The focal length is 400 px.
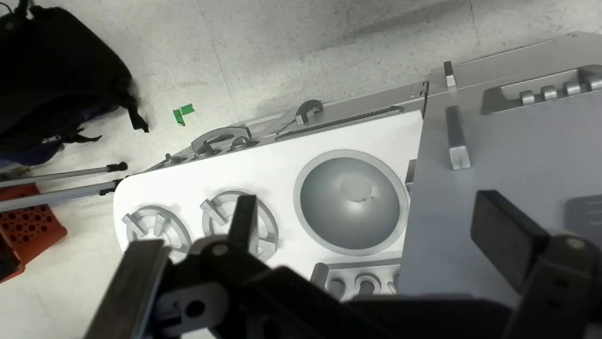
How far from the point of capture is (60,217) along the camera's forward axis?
1537mm

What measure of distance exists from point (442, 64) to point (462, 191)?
2.385 ft

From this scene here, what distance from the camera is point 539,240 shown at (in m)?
0.125

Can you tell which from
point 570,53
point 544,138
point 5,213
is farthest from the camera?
point 5,213

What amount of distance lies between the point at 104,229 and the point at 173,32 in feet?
2.616

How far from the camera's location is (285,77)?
104.5cm

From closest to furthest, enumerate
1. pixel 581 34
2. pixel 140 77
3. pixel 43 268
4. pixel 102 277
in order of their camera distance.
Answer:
pixel 581 34 → pixel 140 77 → pixel 102 277 → pixel 43 268

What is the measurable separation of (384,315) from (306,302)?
0.058 feet

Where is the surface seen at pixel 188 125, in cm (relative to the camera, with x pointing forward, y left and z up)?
(119.7, 33.9, 13.4)

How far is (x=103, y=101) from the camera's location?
44.75 inches

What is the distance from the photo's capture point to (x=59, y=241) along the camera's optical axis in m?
1.585

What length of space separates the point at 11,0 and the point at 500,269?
161.2cm

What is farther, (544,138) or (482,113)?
(482,113)

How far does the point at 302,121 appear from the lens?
0.698 meters

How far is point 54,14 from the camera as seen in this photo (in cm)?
117.1

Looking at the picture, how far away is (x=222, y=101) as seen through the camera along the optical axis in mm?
1132

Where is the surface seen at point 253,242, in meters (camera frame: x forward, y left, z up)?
(0.134, 0.016, -0.025)

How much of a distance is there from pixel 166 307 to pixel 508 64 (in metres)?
0.675

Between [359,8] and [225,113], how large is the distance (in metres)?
0.464

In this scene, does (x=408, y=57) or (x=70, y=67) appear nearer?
(x=408, y=57)

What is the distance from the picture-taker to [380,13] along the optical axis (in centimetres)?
91.7

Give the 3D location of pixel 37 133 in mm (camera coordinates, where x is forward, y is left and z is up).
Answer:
(1038, 690, 93)
